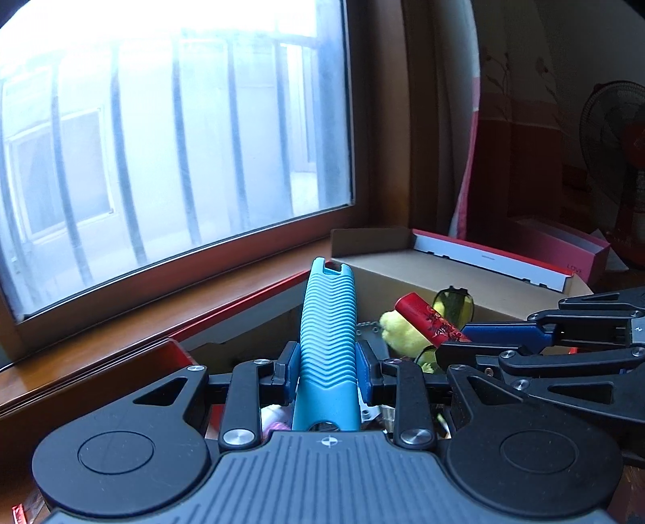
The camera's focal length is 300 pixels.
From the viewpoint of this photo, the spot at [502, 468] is 4.4 cm away.
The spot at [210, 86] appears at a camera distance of 46.8 cm.
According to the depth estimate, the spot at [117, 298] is 34.7 cm from the camera.
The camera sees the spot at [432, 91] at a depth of 52.1 cm.
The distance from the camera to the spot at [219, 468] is 4.8 cm.
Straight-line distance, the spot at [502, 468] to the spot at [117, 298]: 44.7 cm.
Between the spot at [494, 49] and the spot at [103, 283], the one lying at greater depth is the spot at [494, 49].
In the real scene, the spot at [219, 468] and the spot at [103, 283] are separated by 40.8 cm, point to point.
